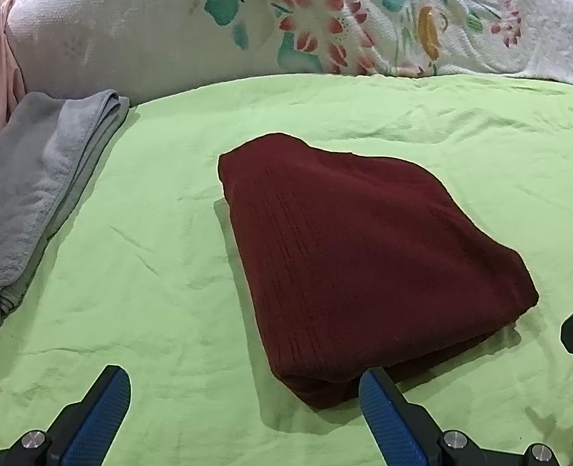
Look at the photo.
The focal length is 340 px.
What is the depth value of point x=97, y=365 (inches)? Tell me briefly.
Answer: It's 10.3 in away.
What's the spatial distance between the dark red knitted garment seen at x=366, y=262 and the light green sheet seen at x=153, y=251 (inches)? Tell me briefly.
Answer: I'd say 9.5 in.
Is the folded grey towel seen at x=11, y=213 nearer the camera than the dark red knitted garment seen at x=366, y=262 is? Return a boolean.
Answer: False
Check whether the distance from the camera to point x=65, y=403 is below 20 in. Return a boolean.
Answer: True
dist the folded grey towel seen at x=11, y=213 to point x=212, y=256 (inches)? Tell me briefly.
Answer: 11.7 in
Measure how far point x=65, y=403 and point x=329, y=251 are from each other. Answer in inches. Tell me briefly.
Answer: I'd say 10.8 in.
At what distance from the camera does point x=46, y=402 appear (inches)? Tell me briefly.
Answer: Close to 9.1 in.
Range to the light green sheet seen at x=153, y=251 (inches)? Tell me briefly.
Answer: The depth is 14.4 in.
